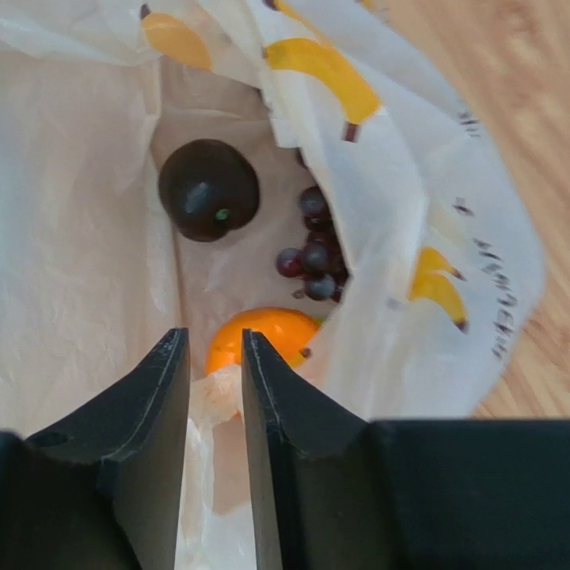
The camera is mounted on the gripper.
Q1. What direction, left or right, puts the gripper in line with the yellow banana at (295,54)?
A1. right

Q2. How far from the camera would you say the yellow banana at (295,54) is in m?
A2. ~0.183 m

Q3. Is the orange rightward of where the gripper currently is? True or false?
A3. true

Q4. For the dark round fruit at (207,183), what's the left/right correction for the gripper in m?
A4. 0.005 m to the left

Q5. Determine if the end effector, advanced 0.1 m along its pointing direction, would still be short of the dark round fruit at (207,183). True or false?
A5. true

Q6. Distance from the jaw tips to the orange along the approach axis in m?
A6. ~0.106 m

